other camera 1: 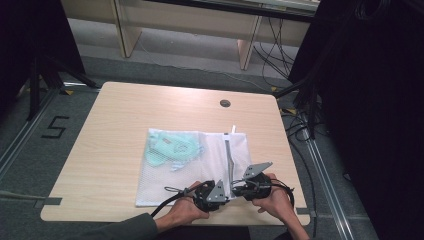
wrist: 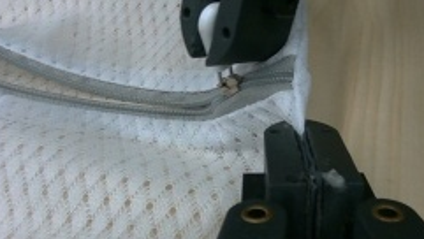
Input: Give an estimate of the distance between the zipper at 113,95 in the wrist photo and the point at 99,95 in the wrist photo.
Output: roughly 7 millimeters
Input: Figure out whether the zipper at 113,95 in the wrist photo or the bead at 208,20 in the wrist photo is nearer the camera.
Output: The bead is nearer the lens.
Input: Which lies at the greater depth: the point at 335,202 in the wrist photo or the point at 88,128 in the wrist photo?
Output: It would be the point at 88,128 in the wrist photo.
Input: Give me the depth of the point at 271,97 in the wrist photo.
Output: Somewhere near 126 millimeters.
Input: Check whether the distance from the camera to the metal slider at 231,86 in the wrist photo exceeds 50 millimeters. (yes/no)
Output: Yes.
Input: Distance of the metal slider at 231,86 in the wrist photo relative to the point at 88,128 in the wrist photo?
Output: Somewhere around 55 millimeters.
